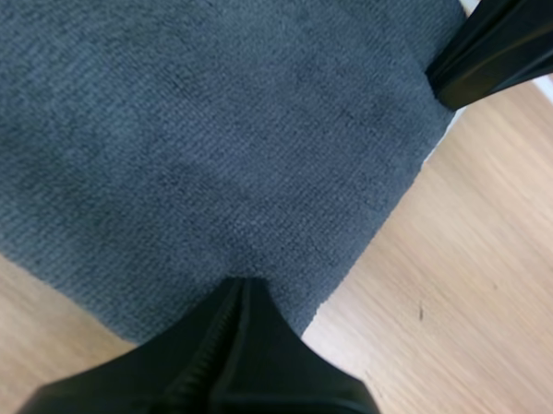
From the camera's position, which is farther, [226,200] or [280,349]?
[226,200]

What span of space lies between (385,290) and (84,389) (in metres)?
0.12

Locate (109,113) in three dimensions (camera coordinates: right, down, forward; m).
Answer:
(-0.052, -0.029, 0.111)

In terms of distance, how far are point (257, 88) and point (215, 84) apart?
1.5cm

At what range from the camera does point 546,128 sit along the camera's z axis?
194 mm

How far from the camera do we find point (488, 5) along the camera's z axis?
0.449 feet

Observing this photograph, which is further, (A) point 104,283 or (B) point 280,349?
(A) point 104,283

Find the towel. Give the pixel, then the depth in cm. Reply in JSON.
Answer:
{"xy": [212, 141], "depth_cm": 12.0}

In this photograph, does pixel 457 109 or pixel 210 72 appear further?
pixel 457 109

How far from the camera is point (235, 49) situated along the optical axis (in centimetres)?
12.9

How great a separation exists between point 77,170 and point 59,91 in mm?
25

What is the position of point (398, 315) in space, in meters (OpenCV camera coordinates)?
(0.050, 0.045, 0.146)

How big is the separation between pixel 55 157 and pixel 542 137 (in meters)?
0.23

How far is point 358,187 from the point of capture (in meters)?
0.14

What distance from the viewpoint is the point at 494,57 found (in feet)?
0.43

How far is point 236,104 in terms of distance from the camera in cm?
12.6

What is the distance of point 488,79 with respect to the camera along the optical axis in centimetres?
14.0

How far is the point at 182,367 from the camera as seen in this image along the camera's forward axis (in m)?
0.06
